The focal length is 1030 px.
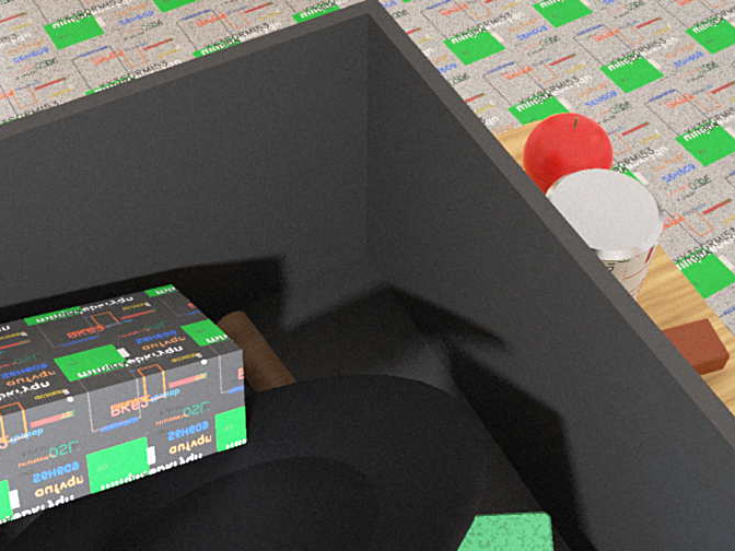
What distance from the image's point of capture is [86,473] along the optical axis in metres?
0.521

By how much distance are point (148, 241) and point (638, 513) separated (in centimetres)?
31.7

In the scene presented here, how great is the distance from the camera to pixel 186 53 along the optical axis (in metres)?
1.984

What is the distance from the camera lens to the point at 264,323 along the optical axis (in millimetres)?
704

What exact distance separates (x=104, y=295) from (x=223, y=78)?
0.166m

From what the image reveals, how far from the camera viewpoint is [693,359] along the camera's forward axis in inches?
26.35

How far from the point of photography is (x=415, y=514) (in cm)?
44.7

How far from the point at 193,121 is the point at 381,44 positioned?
112 millimetres

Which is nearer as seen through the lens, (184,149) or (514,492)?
(184,149)

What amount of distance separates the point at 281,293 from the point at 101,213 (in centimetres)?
17.4

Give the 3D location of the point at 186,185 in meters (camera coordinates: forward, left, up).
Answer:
(0.595, 0.105, 0.052)

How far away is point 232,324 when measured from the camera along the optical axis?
0.673m

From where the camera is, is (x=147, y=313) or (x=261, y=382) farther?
(x=261, y=382)

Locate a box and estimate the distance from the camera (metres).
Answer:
[62, 407], 0.500 metres

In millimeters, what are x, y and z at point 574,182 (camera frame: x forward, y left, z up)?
(640, -130, 58)

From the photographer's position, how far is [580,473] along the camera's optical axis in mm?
552

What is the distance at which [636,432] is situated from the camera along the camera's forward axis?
0.476 m

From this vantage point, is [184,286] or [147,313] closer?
[147,313]
